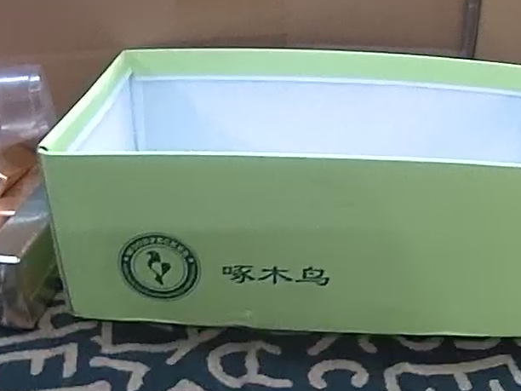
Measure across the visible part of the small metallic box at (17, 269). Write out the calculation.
Real size ≈ 5.6 cm
Opposite edges: (11, 216), (24, 328)
Apparent size = √((24 - 11)² + (328 - 216)²) = 113 px
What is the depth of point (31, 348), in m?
0.284
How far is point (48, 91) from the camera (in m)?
0.397
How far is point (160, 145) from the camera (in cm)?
40.5
